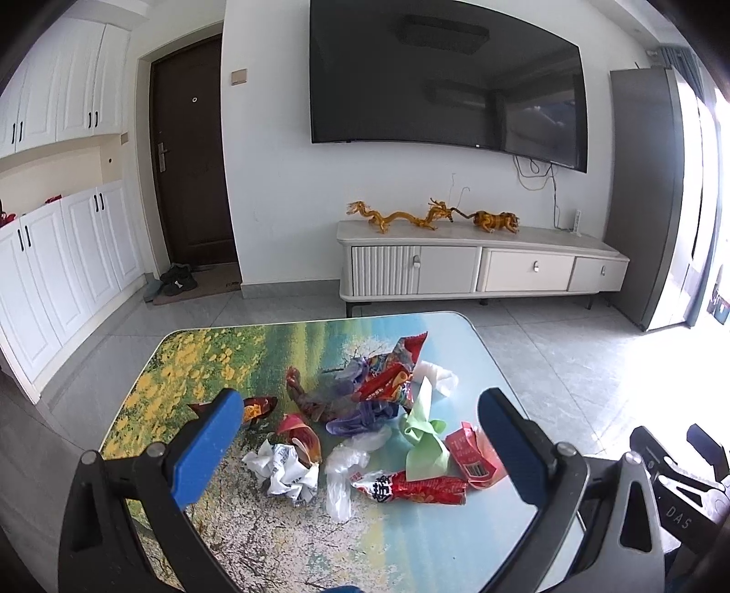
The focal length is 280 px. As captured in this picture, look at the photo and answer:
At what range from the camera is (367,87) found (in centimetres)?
96.9

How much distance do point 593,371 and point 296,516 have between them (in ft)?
4.338

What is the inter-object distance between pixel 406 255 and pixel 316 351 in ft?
2.720

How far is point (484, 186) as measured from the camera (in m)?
1.273

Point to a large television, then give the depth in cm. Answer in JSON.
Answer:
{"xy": [447, 86], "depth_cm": 96.5}

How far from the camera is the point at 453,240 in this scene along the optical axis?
3.713 ft

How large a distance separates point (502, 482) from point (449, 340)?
0.821 feet

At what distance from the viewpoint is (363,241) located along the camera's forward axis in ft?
3.680

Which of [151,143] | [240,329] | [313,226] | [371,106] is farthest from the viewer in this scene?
[151,143]

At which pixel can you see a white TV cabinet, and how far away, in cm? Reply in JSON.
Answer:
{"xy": [479, 269], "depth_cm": 121.3}

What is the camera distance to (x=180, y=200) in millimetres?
1812

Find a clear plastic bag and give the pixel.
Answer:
(342, 461)

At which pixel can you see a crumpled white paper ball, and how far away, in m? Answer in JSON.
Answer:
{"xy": [285, 470], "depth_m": 0.210}

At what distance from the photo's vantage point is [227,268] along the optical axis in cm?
198.4

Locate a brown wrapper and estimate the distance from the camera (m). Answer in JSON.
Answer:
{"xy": [256, 407], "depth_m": 0.280}

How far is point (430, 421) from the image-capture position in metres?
0.250

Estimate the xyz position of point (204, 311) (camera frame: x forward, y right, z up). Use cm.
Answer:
(147.0, -92.5, -2.3)

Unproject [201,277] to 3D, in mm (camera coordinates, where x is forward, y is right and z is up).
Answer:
(1876, -1208, 227)

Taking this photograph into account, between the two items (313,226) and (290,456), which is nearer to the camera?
(290,456)

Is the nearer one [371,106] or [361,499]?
[361,499]

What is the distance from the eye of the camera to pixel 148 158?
1.537 meters

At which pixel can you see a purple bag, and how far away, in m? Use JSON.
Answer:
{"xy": [360, 418], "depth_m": 0.284}

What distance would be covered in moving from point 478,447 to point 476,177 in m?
1.381
